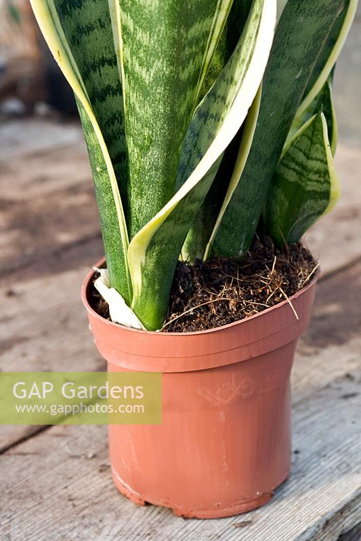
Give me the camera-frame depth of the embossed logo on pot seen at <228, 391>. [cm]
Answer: It's 53.7cm away.
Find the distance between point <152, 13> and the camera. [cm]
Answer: The camera is 45.0cm from point <152, 13>.
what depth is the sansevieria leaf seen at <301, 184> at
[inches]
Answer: Looks like 21.4in.
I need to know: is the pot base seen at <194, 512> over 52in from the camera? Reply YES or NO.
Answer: NO
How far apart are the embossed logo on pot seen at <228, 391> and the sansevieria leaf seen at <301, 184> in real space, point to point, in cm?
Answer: The distance is about 11.8cm.
